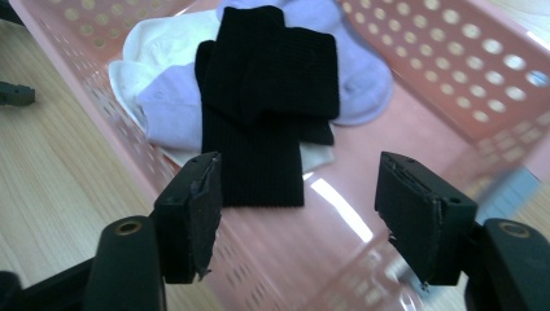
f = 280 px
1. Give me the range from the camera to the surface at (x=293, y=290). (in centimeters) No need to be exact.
19 cm
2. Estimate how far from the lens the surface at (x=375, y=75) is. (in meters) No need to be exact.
0.23 m
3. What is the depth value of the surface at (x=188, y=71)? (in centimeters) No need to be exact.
23 cm
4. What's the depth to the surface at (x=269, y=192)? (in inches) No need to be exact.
8 in
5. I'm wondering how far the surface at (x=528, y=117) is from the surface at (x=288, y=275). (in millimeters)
181 mm
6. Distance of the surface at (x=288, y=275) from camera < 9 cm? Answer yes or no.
no
